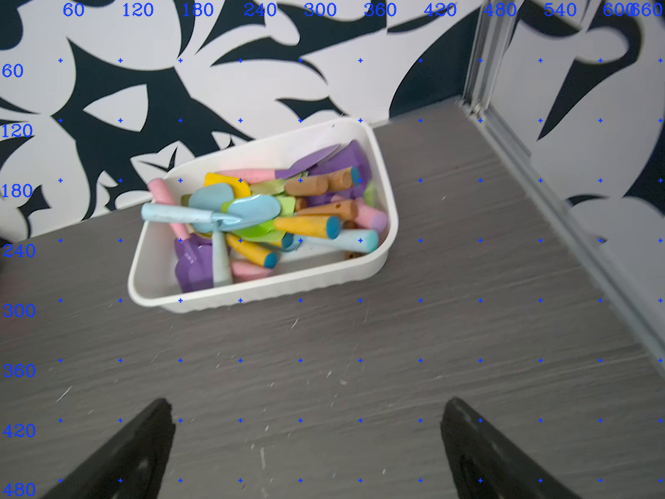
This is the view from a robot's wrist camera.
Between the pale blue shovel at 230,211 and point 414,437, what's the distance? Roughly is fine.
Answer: Roughly 0.35 m
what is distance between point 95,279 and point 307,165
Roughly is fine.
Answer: Roughly 0.42 m
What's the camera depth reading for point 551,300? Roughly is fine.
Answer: Roughly 0.31 m
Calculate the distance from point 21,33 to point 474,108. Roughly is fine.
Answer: Roughly 0.69 m
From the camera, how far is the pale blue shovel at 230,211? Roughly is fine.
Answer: Roughly 0.41 m
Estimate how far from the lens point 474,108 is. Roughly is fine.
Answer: Roughly 0.50 m
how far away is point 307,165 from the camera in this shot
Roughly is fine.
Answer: Roughly 0.41 m
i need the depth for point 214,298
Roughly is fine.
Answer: Roughly 0.33 m
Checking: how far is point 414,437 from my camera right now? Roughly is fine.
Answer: Roughly 0.27 m
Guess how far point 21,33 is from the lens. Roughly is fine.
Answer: Roughly 0.35 m
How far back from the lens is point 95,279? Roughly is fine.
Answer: Roughly 0.47 m
